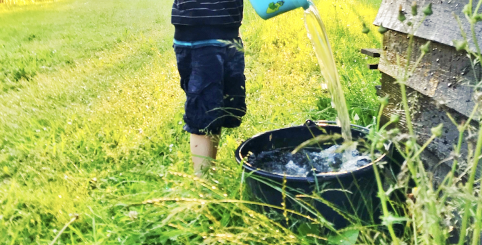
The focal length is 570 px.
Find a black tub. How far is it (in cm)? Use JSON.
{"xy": [327, 182], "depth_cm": 160.9}
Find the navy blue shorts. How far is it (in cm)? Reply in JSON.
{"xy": [211, 88], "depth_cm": 199.4}
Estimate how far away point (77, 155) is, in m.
2.463
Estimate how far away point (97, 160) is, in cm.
242.7
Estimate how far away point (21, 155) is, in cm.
255.1
